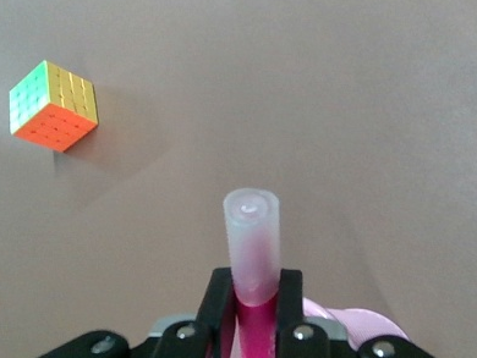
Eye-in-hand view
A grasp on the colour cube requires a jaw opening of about 9.3 cm.
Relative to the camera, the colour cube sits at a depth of 45.5 cm.
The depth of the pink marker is 13.8 cm.
